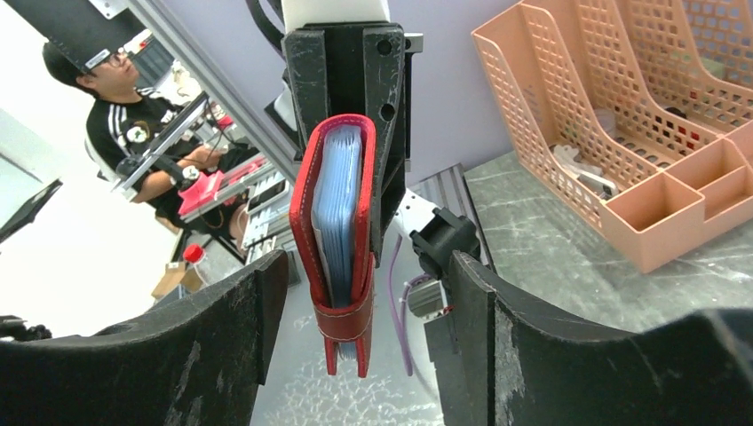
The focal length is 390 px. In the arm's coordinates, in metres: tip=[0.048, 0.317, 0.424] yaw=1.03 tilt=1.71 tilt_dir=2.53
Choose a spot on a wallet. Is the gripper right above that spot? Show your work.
Wallet: pixel (344, 323)
Spot straight below the gripper: (368, 259)
Offset right in the image ≈ -0.019 m
Offset up in the image ≈ -0.015 m
Image right, in the arm's axes = (cos(yaw), sin(yaw)) = (cos(1.03), sin(1.03)) = (0.515, 0.857)
Image up, in the arm's axes = (-sin(yaw), cos(yaw)) = (-0.857, 0.515)
Move = offset right × image right + offset up × image up = -0.019 × (0.515, 0.857) + (-0.015) × (-0.857, 0.515) = (0.003, -0.024) m
Goal = tip + move = (0.048, 0.317) + (0.003, -0.024) = (0.051, 0.293) m
Length of the move = √(0.003² + (-0.024)²) = 0.024 m
Lined up (within 0.02 m)? 0.024 ≥ 0.02, so no
